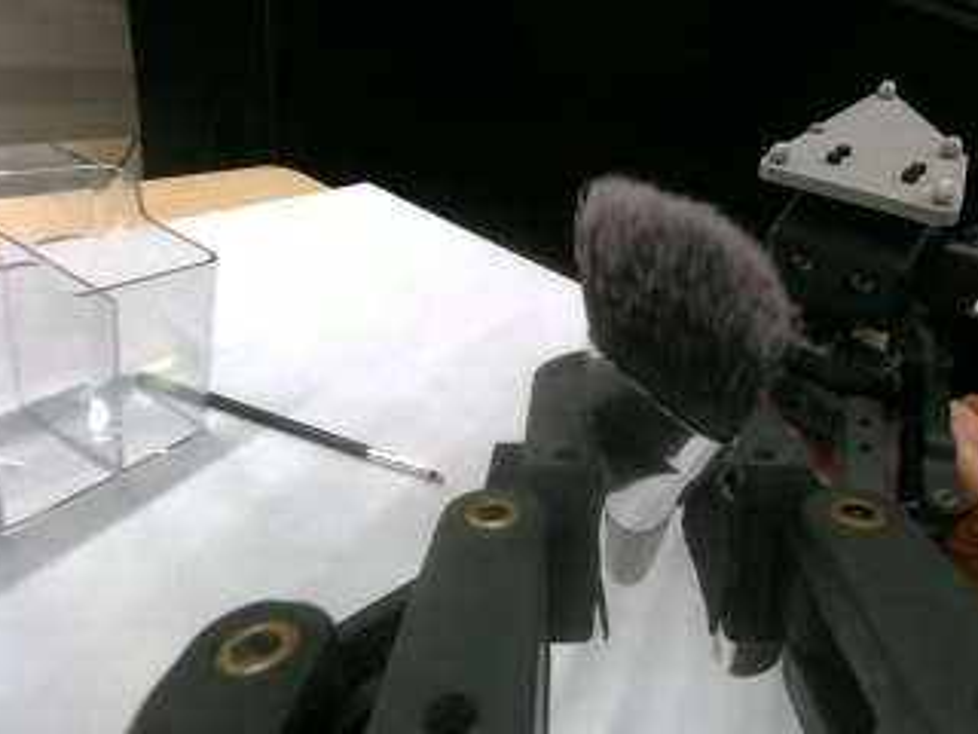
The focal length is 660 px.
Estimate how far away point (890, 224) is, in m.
0.197
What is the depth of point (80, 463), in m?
0.236
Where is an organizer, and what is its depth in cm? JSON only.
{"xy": [68, 285], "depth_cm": 20.3}
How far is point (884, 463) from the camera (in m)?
0.188
